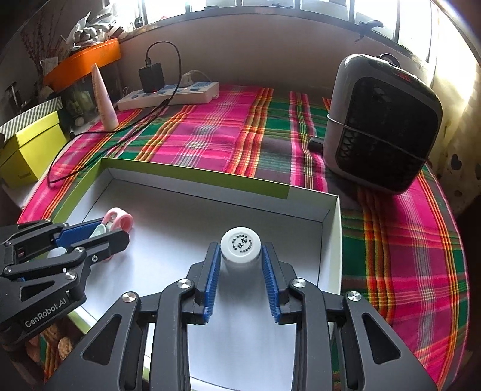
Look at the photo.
how far away is the grey-and-black heater from the camera in this shot
No need to be exact.
=> 11 cm
Length of the straight line joining the grey-and-black heater located at (382,123) and the white-capped bottle located at (240,247)? No need to be exact.
=> 15 cm
